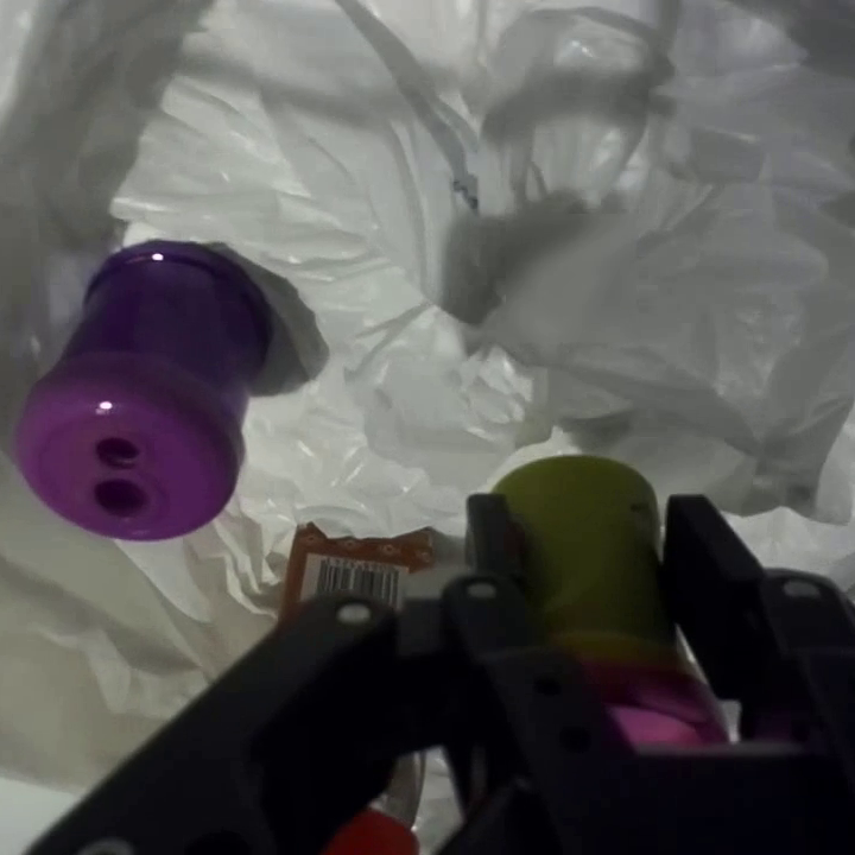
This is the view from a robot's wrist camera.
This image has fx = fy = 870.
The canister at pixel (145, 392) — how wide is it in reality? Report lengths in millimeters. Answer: 38mm
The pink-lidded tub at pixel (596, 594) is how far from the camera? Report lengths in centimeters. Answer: 15.0cm
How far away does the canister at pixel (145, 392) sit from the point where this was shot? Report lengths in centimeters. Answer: 17.2cm
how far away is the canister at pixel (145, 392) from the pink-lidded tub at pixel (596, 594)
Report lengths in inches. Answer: 3.7in
